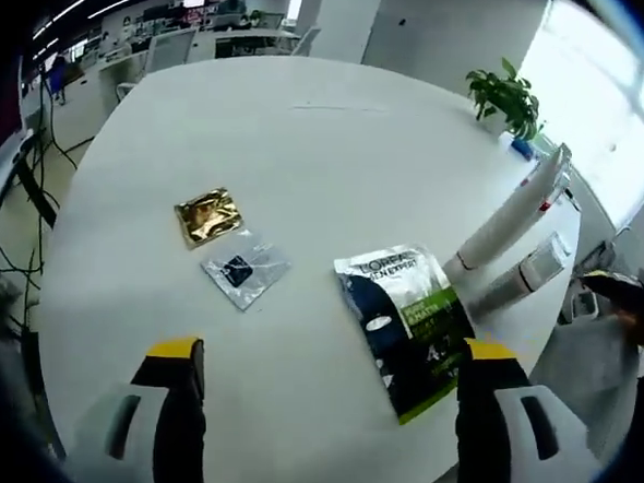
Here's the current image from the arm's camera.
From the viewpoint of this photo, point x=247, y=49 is 2.281 metres away.
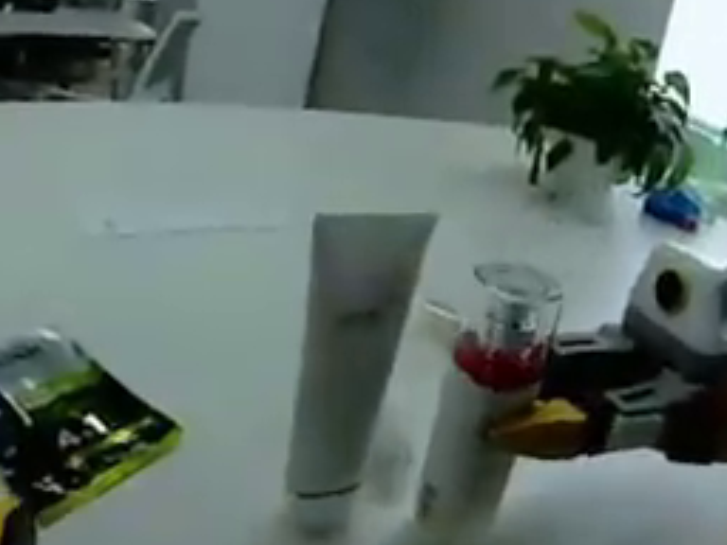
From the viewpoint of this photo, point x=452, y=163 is 1.173 metres away.
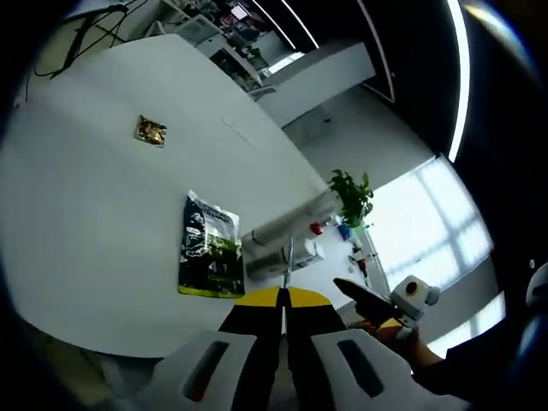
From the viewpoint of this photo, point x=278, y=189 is 0.617 metres away.
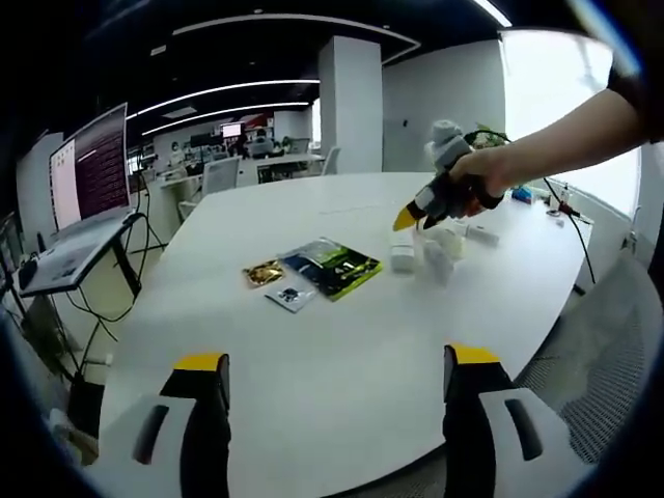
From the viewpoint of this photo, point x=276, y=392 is 0.175 metres away.
